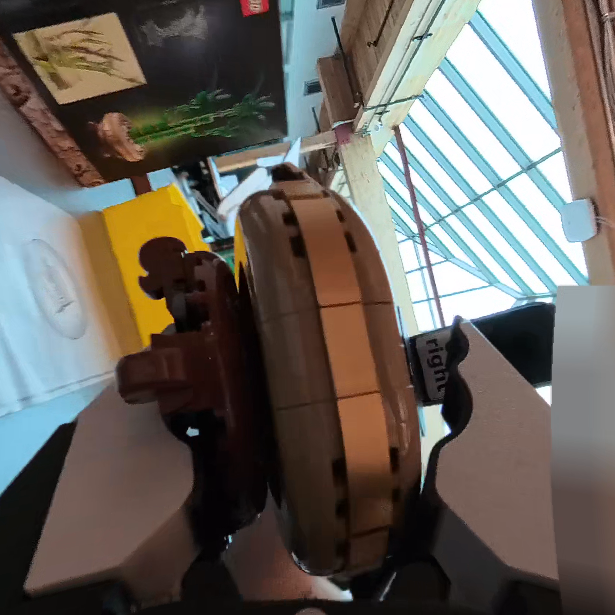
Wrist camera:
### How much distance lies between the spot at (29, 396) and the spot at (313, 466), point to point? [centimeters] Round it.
28

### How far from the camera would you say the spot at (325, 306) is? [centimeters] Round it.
8

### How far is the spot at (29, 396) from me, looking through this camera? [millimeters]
276

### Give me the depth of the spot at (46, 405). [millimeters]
292

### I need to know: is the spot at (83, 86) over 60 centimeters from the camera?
nope

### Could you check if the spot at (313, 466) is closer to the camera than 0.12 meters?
yep

